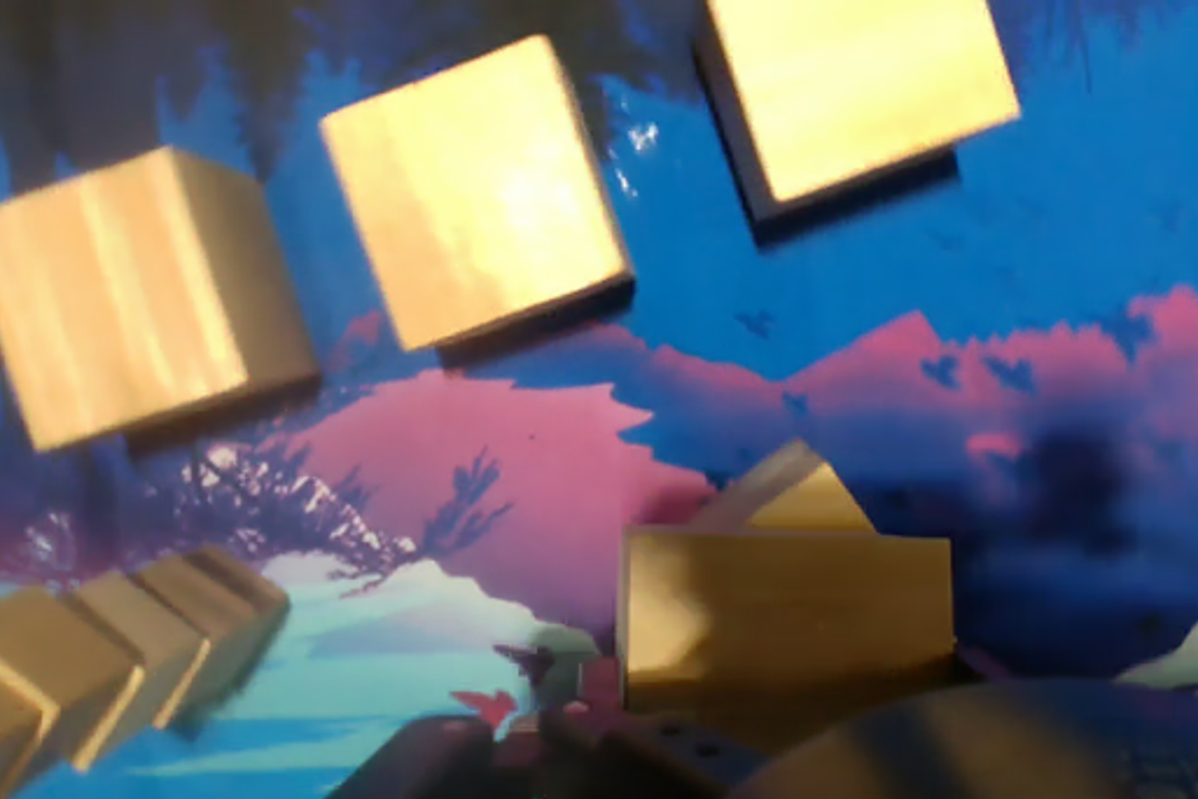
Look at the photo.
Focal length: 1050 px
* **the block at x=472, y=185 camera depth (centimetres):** 26
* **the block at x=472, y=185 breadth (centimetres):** 6
